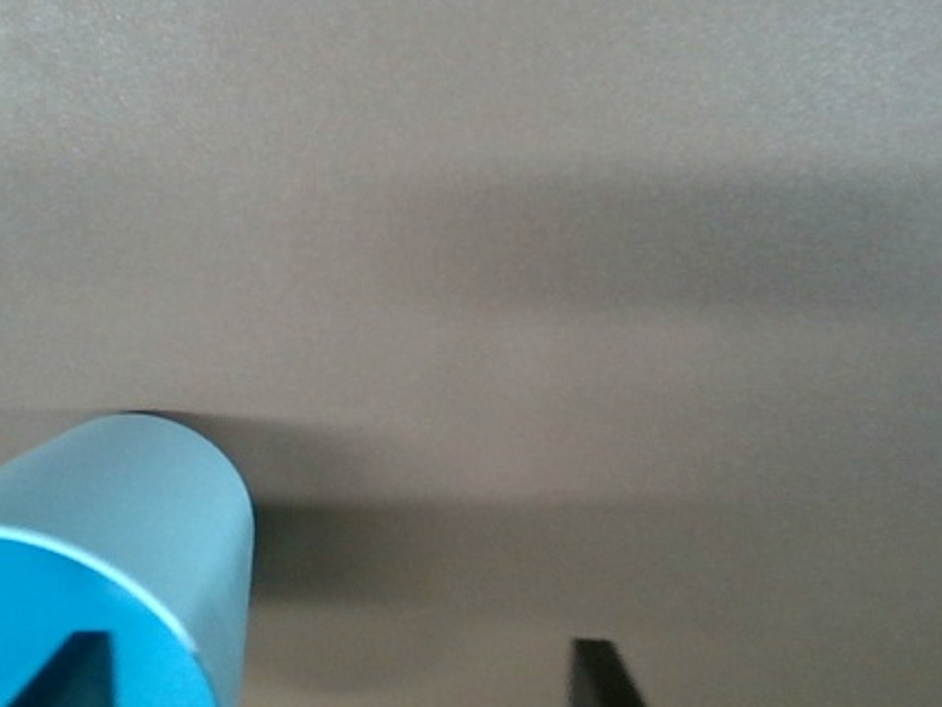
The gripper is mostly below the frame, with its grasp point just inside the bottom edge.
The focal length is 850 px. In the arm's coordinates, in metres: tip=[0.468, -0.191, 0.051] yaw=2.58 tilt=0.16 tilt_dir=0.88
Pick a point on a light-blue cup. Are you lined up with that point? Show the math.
Light-blue cup: at (113, 530)
Going straight down, the gripper lands at: (360, 552)
Error right in the picture ≈ -0.037 m
Error up in the picture ≈ 0.040 m
Picture right, in the arm's axes = (cos(yaw), sin(yaw)) = (cos(2.58), sin(2.58)) = (-0.846, 0.533)
Picture up, in the arm's axes = (-sin(yaw), cos(yaw)) = (-0.533, -0.846)
Move = error right * picture right + error up * picture up = -0.037 * (-0.846, 0.533) + 0.040 * (-0.533, -0.846) = (0.010, -0.054) m
New position = tip + move = (0.468, -0.191) + (0.010, -0.054) = (0.478, -0.245) m
Length of the move = sqrt(0.010^2 + (-0.054)^2) = 0.055 m
Lined up (within 0.02 m)? 0.055 >= 0.02, so no
